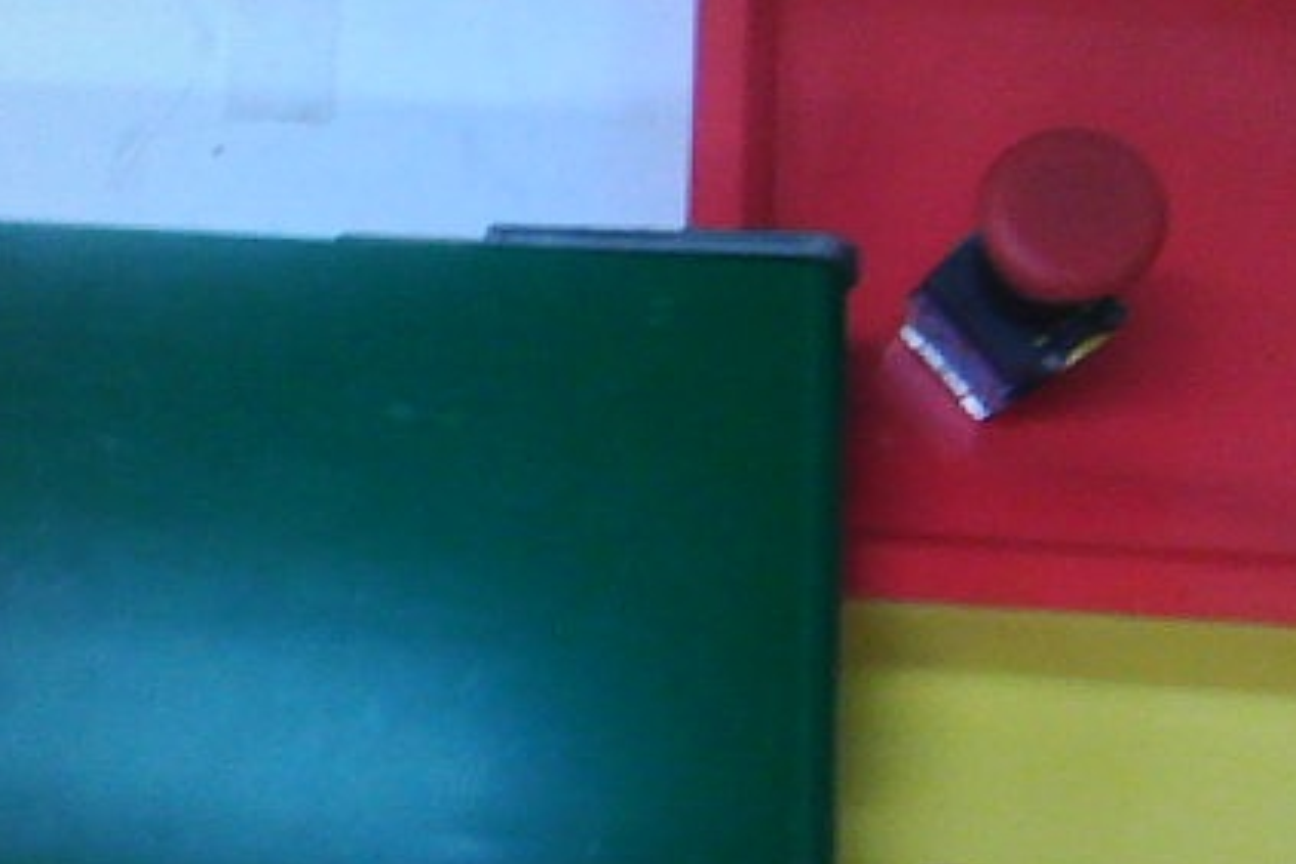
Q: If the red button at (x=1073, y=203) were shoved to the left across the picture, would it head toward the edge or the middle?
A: The middle
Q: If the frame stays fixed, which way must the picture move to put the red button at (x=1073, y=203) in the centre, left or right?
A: Left
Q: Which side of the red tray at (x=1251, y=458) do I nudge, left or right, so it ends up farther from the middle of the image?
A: Left
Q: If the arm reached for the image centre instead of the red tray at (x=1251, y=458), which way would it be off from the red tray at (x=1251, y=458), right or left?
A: Left
